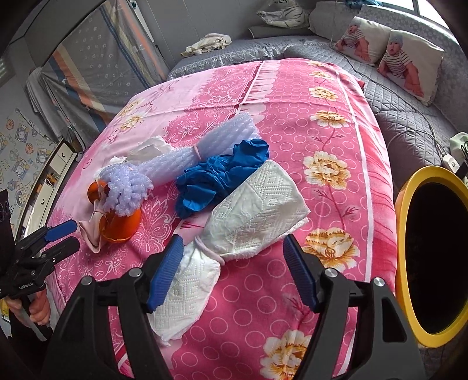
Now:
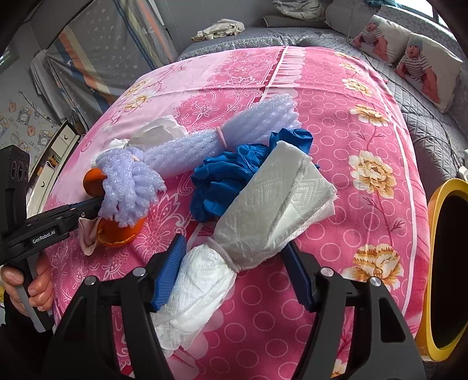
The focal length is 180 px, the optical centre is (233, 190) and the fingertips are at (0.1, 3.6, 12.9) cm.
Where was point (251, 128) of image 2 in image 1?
[218, 142]
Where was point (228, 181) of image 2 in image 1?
[200, 184]
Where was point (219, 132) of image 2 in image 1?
[194, 148]
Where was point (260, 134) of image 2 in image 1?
[226, 147]
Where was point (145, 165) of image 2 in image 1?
[141, 176]
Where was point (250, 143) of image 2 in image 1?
[219, 155]
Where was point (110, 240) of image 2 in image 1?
[112, 237]
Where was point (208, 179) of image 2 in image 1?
[186, 184]
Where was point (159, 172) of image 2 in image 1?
[151, 182]
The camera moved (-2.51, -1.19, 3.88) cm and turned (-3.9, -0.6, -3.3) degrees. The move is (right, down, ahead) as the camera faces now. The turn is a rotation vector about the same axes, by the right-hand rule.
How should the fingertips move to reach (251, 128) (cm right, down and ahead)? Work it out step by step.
Same point in image 1: (218, 142)
Lens distortion: small
Without the rotation = (218, 142) rotated by (3.9, 0.6, 3.3) degrees = (223, 128)
Disparity in x = 223 - 251 = -28 px
Pixels from centre = 223 - 233 = -10 px
Depth = (focal length · move right - pixels from centre · move ahead) / disparity = (180 · (-2.51) - (-10) · 3.88) / (-28) = (-451.8 - (-38.8)) / (-28) = -413 / (-28) = 14.8 cm
Right of the camera ≈ 1.5 cm
Down from the camera ≈ -5.3 cm
Offset = (right, down, depth) - fingertips = (1.5, -5.3, 14.8) - (0.1, 3.6, 12.9) = (1.4, -8.9, 1.9) cm
Would closing now pinch that exact spot? no
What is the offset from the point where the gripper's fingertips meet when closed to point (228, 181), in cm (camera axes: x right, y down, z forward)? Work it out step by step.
Same point in image 1: (200, 184)
Lens distortion: small
Without the rotation = (200, 184) rotated by (3.9, 0.6, 3.3) degrees = (203, 170)
Disparity in x = 203 - 228 = -25 px
Pixels from centre = 203 - 233 = -30 px
Depth = (focal length · move right - pixels from centre · move ahead) / disparity = (180 · (-2.51) - (-30) · 3.88) / (-25) = (-451.8 - (-116.4)) / (-25) = -335.4 / (-25) = 13.4 cm
Right of the camera = (x - centre x) · depth / focal length = (228 - 233) · 13.4 / 180 = -0.4 cm
Down from the camera = (y - centre y) · depth / focal length = (181 - 190) · 13.4 / 180 = -0.7 cm
Offset = (right, down, depth) - fingertips = (-0.4, -0.7, 13.4) - (0.1, 3.6, 12.9) = (-0.5, -4.3, 0.5) cm
Would closing now pinch that exact spot? no
